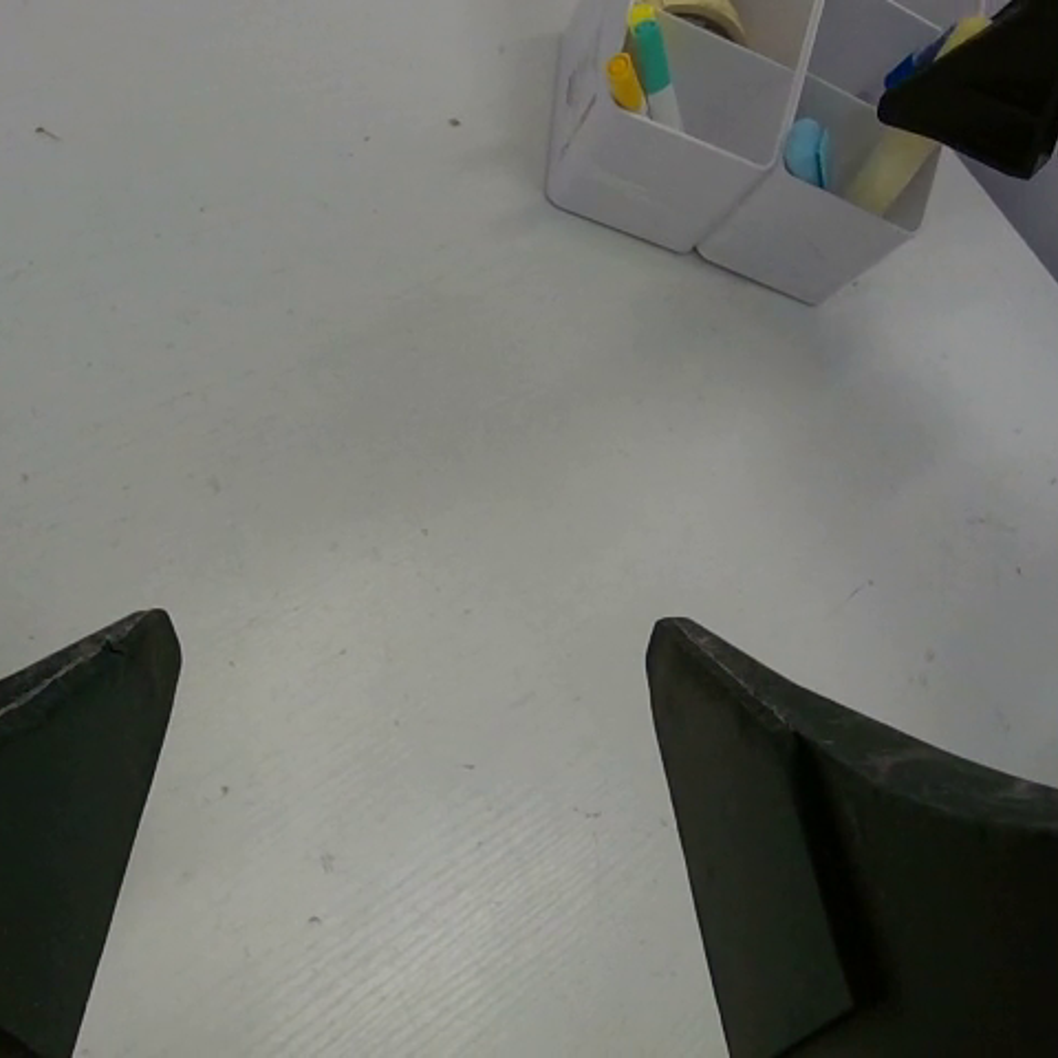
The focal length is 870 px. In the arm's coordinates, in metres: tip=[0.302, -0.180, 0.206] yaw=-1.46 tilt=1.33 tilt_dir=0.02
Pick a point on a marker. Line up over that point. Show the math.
Marker: at (655, 67)
Going straight down, the gripper lands at: (244, 787)
Gap right in the image ≈ 0.144 m
Gap up in the image ≈ 0.321 m
Image right, in the arm's axes = (cos(yaw), sin(yaw)) = (cos(-1.46), sin(-1.46)) = (0.111, -0.994)
Image up, in the arm's axes = (-sin(yaw), cos(yaw)) = (0.994, 0.111)
Move = gap right × image right + gap up × image up = 0.144 × (0.111, -0.994) + 0.321 × (0.994, 0.111) = (0.335, -0.108) m
Goal = tip + move = (0.302, -0.180) + (0.335, -0.108) = (0.637, -0.288) m
Distance to move = √(0.335² + (-0.108)²) = 0.352 m
Lined up before the move (within 0.02 m)? 0.352 ≥ 0.02, so no
